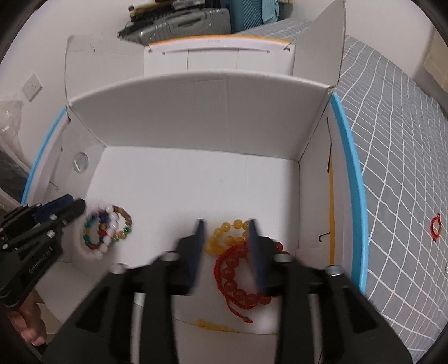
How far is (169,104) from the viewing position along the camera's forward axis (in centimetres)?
16.1

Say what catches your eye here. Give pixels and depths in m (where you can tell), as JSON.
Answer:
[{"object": "red bead bracelet", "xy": [238, 280]}, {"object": "grey checked cover", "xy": [392, 145]}, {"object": "open white cardboard box", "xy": [195, 178], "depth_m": 0.216}, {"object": "yellow bead bracelet", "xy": [226, 234]}]

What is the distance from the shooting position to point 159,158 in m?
0.23

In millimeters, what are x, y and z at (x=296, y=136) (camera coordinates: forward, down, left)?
(177, -51, -75)

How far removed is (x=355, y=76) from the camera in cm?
38.9

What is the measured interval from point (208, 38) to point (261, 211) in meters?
0.36

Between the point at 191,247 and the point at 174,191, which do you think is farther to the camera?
the point at 174,191

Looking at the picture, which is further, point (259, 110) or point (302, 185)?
point (302, 185)

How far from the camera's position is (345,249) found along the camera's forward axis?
0.08 m

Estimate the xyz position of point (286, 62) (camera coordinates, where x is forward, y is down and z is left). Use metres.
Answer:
(0.280, -0.249, -0.120)

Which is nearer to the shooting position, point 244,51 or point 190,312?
point 190,312

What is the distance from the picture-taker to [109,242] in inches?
7.10

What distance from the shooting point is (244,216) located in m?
0.19

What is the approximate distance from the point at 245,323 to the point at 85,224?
257mm

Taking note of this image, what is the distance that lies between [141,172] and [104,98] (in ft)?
0.39

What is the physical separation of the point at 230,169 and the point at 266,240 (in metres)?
0.13

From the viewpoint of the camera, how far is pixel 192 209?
200mm

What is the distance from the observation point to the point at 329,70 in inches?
4.65
